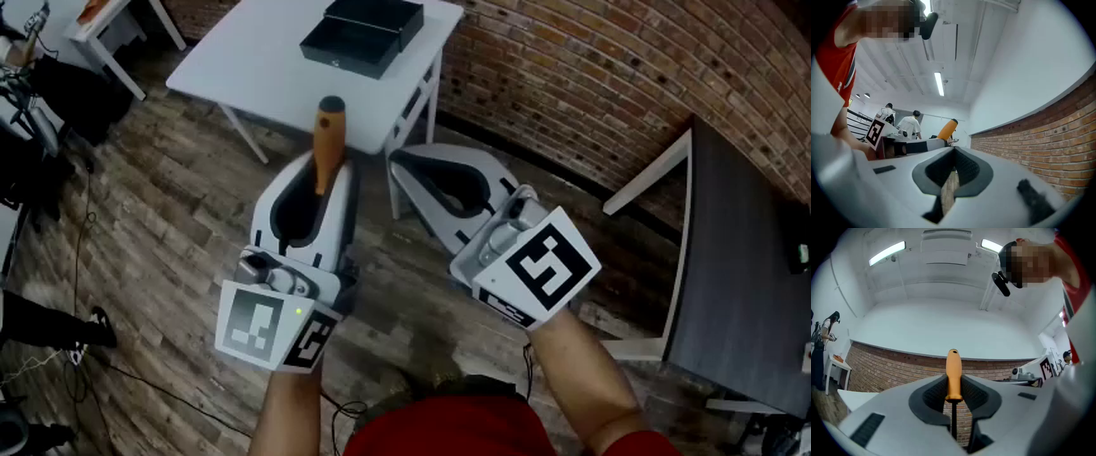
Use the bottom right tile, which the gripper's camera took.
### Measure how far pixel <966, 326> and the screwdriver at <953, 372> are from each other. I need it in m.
Roughly 1.211m.

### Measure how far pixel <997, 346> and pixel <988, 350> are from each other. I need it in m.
Roughly 0.212m.

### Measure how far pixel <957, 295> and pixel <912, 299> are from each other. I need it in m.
Roughly 1.327m.

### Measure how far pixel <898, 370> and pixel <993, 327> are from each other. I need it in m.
Roughly 1.913m.

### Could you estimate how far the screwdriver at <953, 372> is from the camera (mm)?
102mm from the camera.

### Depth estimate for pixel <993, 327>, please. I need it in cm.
About 133.1cm.

